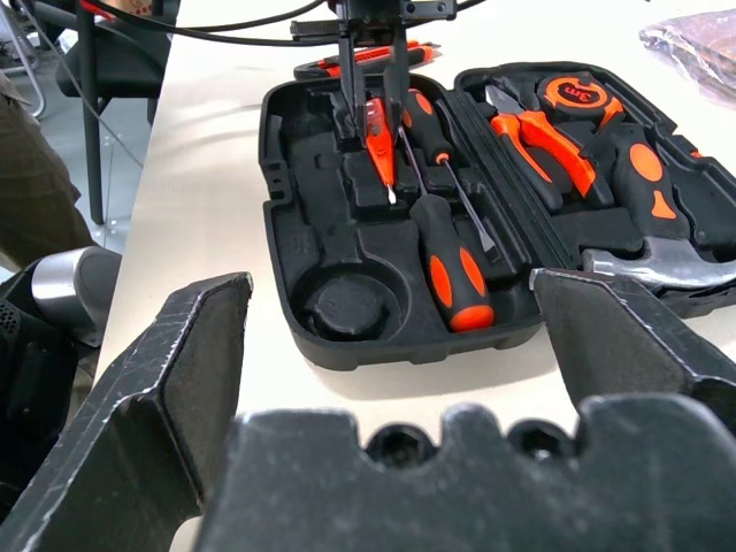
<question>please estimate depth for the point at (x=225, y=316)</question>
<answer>The depth at the point at (x=225, y=316) is 8.4 centimetres.</answer>
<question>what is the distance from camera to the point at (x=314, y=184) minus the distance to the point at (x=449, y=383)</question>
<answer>The depth offset of the point at (x=314, y=184) relative to the point at (x=449, y=383) is 7.1 centimetres.</answer>
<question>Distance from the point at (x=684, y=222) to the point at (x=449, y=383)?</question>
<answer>Going straight from the point at (x=449, y=383) to the point at (x=684, y=222) covers 17.4 centimetres.</answer>
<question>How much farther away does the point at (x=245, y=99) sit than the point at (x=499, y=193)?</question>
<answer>The depth of the point at (x=245, y=99) minus the depth of the point at (x=499, y=193) comes out to 10.6 centimetres.</answer>
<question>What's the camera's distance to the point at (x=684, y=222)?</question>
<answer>The estimated depth of the point at (x=684, y=222) from the camera is 26.5 centimetres.</answer>
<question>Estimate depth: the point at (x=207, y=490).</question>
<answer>Seen from the camera, the point at (x=207, y=490) lies at a depth of 6.6 centimetres.</answer>
